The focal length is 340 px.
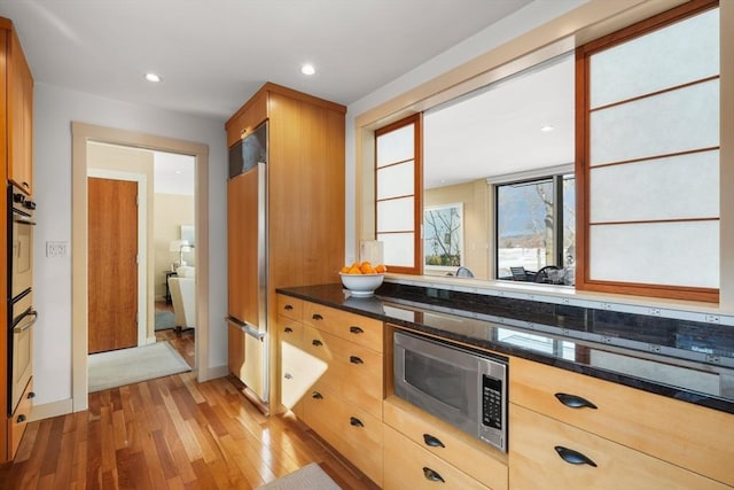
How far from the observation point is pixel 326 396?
80.0 inches

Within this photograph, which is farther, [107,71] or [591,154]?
[107,71]

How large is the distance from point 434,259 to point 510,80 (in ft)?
20.5

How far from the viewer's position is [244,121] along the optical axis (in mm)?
2869

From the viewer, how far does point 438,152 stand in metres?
4.79

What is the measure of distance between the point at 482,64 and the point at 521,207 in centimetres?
505

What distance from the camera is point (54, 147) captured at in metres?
2.54

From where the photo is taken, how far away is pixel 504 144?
437cm

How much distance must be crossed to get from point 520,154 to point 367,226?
3228 mm

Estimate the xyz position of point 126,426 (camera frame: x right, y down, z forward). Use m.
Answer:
(-1.65, 1.25, 2.34)

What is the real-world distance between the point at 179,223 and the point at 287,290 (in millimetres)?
7329

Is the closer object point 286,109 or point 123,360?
point 286,109

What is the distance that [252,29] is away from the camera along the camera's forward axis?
1.85 metres

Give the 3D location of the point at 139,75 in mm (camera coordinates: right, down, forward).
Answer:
(-1588, -1184, 2367)

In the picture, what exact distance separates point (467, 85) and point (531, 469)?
6.21 ft

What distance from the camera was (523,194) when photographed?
633 centimetres

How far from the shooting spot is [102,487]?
5.72ft

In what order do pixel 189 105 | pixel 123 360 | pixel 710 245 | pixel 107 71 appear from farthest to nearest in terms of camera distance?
pixel 123 360
pixel 189 105
pixel 107 71
pixel 710 245

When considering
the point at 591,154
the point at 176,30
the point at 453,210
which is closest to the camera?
the point at 591,154

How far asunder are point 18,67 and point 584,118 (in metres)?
3.09

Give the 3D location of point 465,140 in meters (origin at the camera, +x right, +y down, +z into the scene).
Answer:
(1.22, -1.30, 4.22)

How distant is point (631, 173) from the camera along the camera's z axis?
146 centimetres

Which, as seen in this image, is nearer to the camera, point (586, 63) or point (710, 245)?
point (710, 245)
